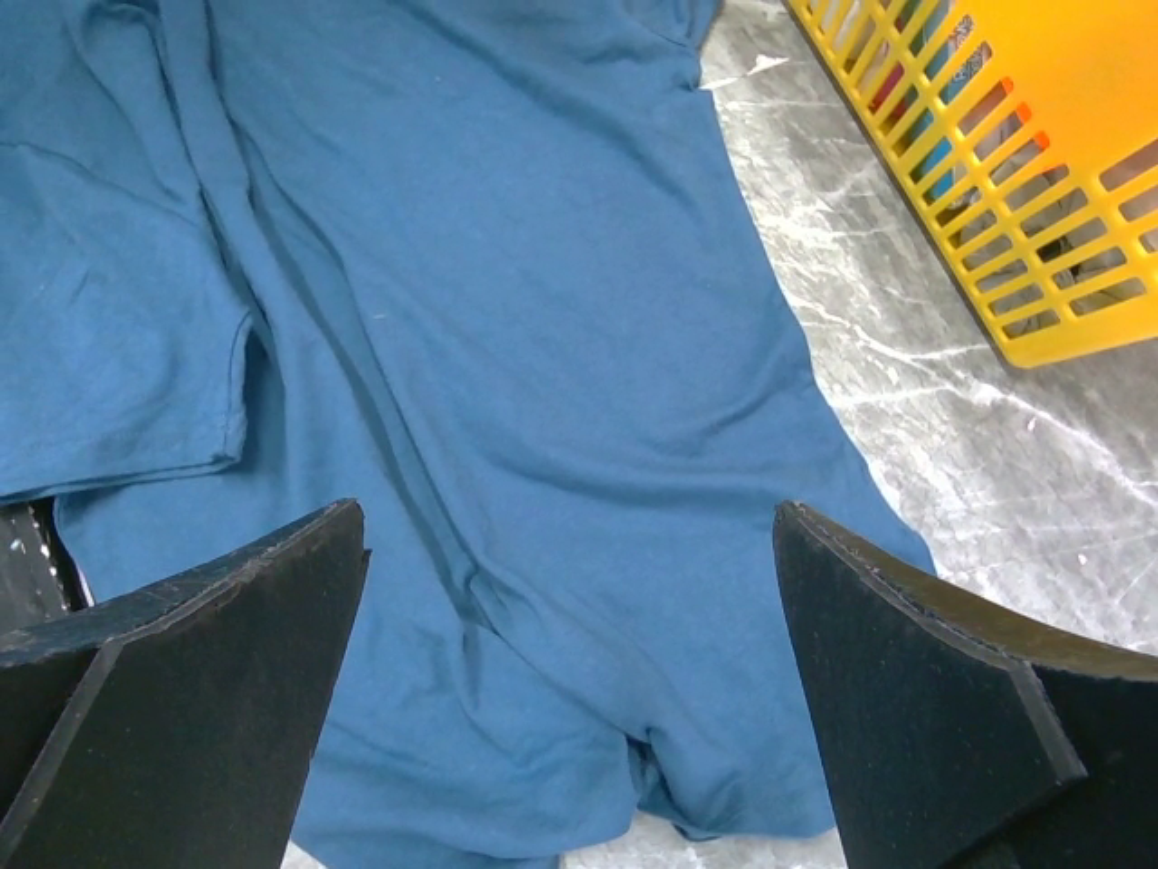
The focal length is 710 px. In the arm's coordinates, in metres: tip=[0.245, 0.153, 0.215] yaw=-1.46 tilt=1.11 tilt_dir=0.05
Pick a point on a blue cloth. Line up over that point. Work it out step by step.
Blue cloth: at (420, 257)
Going straight down, the gripper lands at: (539, 564)
Offset right in the picture ≈ -0.065 m
Offset up in the picture ≈ 0.155 m
Picture right, in the arm's axes = (cos(yaw), sin(yaw)) = (cos(-1.46), sin(-1.46)) = (0.111, -0.994)
Picture up, in the arm's axes = (-sin(yaw), cos(yaw)) = (0.994, 0.111)
Move = offset right × picture right + offset up × picture up = -0.065 × (0.111, -0.994) + 0.155 × (0.994, 0.111) = (0.147, 0.082) m
New position = tip + move = (0.245, 0.153) + (0.147, 0.082) = (0.392, 0.235) m
Length of the move = √(0.147² + 0.082²) = 0.168 m
Lined up before the move (within 0.02 m)? 0.168 ≥ 0.02, so no
